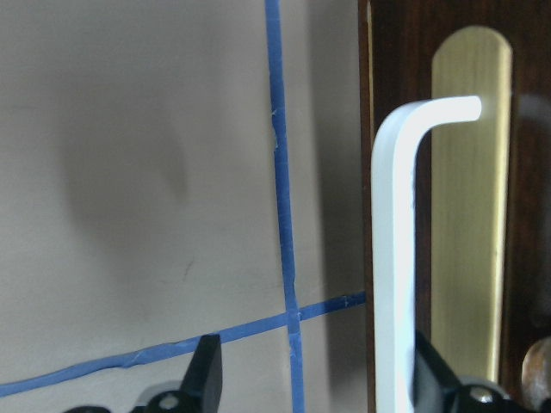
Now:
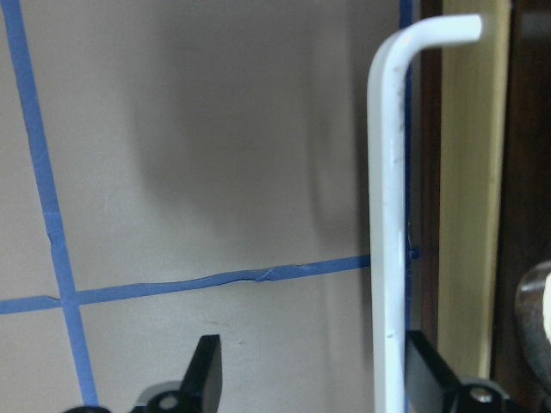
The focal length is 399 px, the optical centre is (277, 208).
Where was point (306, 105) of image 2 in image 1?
[171, 168]
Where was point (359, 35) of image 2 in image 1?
[226, 95]
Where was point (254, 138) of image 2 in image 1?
[112, 207]
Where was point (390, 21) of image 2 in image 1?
[258, 80]
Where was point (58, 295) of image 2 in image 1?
out of view
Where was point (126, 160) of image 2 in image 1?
out of view
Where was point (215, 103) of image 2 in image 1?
[61, 170]
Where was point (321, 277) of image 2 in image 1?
hidden
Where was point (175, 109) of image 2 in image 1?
[8, 179]
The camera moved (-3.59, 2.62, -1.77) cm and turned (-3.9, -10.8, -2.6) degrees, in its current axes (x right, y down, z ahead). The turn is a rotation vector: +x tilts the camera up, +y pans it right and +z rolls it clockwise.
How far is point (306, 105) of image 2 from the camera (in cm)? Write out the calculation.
Same point in image 1: (171, 168)
Lens distortion: small
Corrected for the turn = (171, 168) rotated by (3.9, 10.8, 2.6) degrees = (250, 139)
Shift in x = 250 - 306 = -56 px
Pixels from centre = 250 - 277 = -27 px
Depth = (focal length * move right - pixels from centre * move ahead) / shift = (399 * (-3.59) - (-27) * (-1.77)) / (-56) = (-1432.41 - 47.79) / (-56) = -1480.2 / (-56) = 26.4 cm
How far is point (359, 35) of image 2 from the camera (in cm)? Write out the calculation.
Same point in image 1: (226, 95)
Lens distortion: small
Corrected for the turn = (226, 95) rotated by (3.9, 10.8, 2.6) degrees = (307, 65)
Shift in x = 307 - 359 = -52 px
Pixels from centre = 307 - 277 = 30 px
Depth = (focal length * move right - pixels from centre * move ahead) / shift = (399 * (-3.59) - 30 * (-1.77)) / (-52) = (-1432.41 - (-53.1)) / (-52) = -1379.31 / (-52) = 26.5 cm
